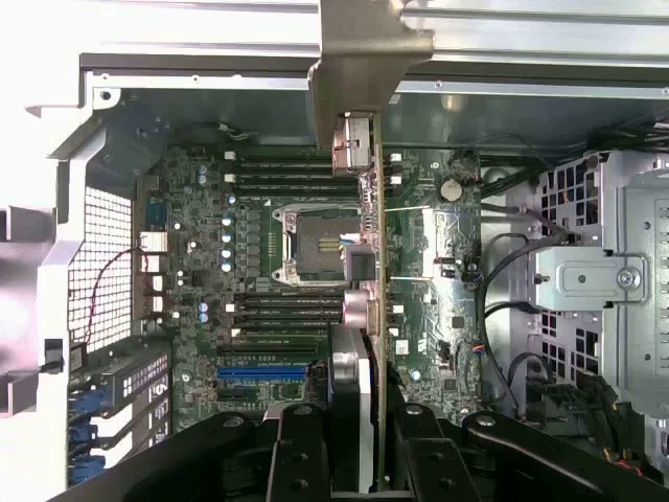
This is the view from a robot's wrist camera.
### how far apart the spot at pixel (367, 442) and the spot at pixel (453, 460)
Options: 1.3 in | 1.9 in
1.3 in

### From where this photo was taken, how far away is the spot at pixel (453, 460)?
Options: 3.3 in | 0.7 in | 1.5 in | 0.3 in
3.3 in

### What's the difference between how far the spot at pixel (312, 51) is and how far the spot at pixel (365, 352) is from the camera?
Options: 4.5 in | 16.2 in | 30.6 in | 8.5 in
4.5 in

### closest to cam between the spot at pixel (557, 460) and the spot at pixel (520, 136)?
Options: the spot at pixel (557, 460) | the spot at pixel (520, 136)
the spot at pixel (557, 460)

